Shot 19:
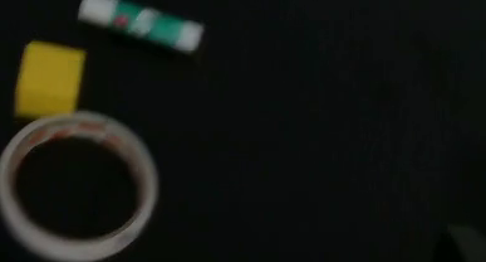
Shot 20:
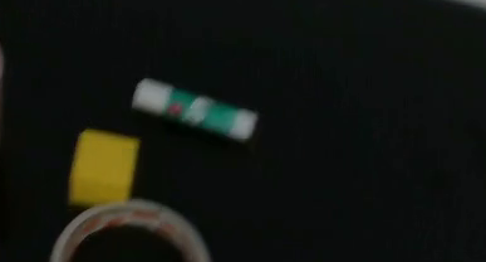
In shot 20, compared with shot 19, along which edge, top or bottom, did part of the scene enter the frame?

top

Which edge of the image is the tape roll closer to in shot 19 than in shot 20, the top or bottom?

top

